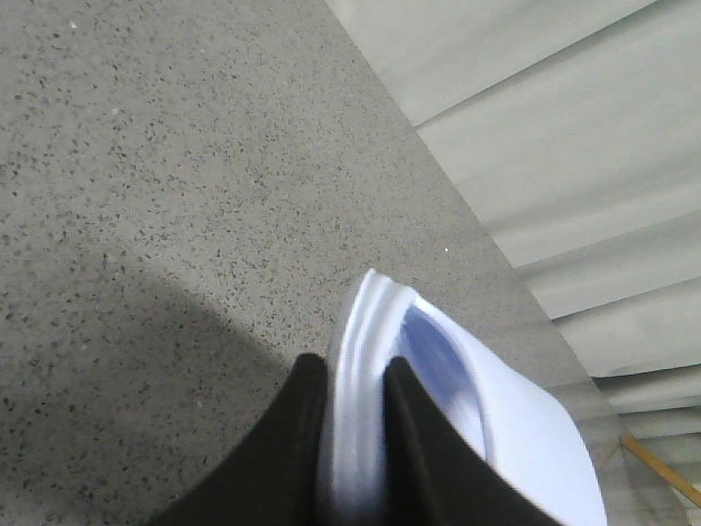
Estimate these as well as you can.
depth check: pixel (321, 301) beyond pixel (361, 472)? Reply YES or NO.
YES
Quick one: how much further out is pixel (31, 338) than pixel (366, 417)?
0.111 m
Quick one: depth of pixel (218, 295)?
0.291 m
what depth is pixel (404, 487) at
0.081 m
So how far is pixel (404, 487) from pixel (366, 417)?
0.020 m
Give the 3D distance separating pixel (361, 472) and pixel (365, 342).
0.025 m
